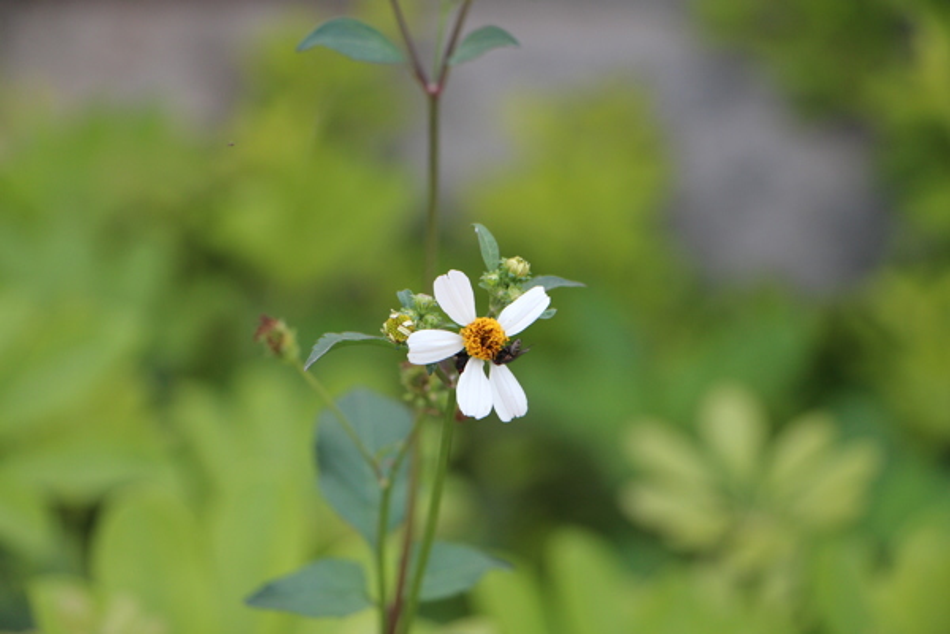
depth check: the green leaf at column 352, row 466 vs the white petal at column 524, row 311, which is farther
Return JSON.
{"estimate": "green leaf"}
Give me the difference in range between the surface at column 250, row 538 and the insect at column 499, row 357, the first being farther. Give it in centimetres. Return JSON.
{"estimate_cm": 15.7}
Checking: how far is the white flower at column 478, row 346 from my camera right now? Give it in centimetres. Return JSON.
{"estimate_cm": 26.1}
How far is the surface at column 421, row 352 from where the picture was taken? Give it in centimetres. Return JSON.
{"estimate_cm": 25.7}
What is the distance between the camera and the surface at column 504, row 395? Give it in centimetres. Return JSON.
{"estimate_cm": 26.1}
